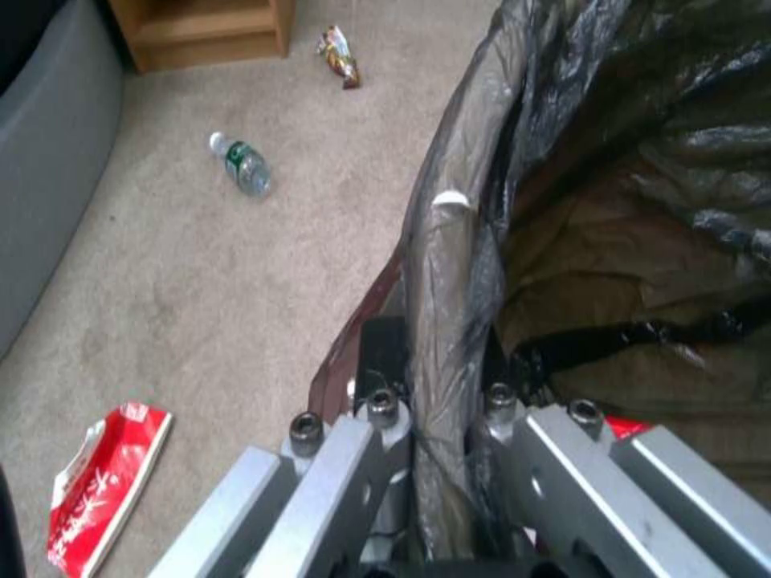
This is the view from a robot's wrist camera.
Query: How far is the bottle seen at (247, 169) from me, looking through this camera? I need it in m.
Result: It's 0.72 m away.
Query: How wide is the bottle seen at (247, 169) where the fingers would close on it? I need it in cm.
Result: 6 cm wide.
